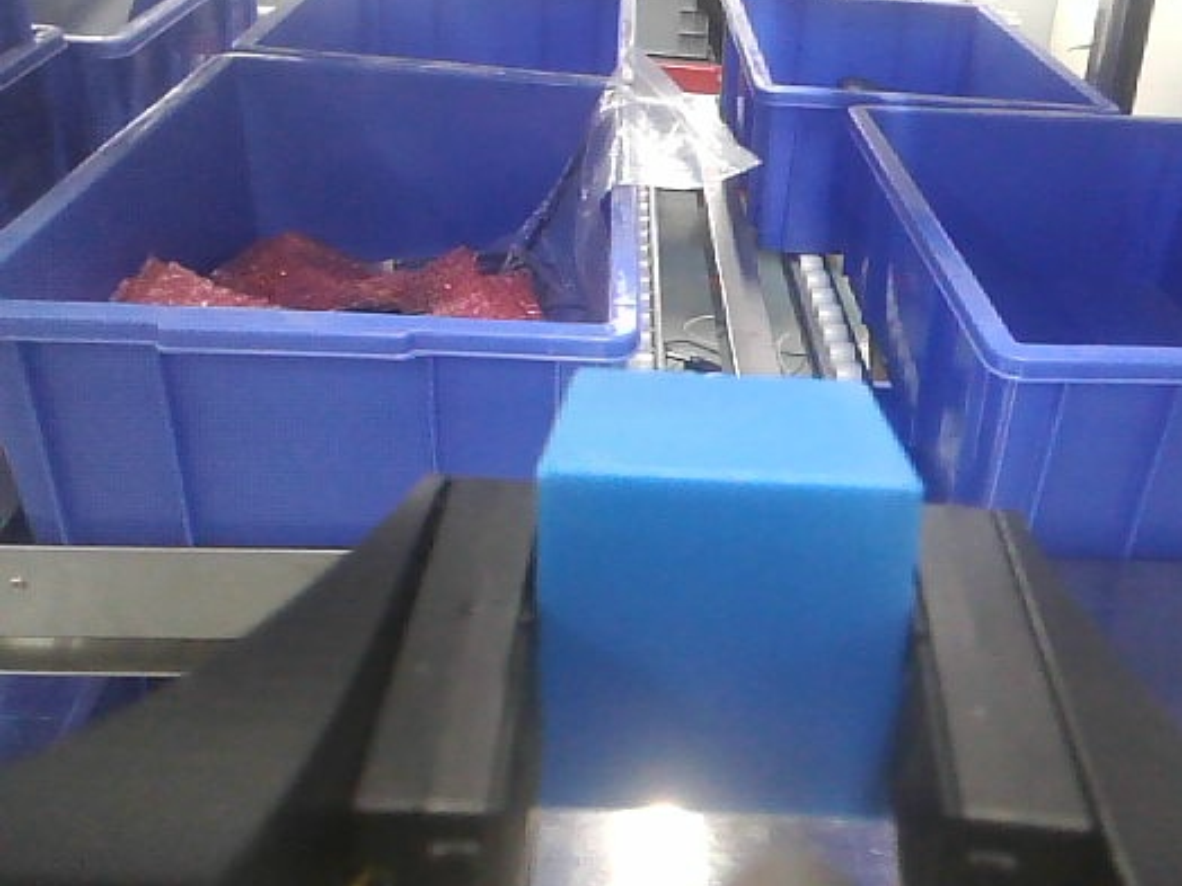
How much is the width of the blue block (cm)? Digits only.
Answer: 3.3
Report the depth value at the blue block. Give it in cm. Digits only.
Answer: 9.7
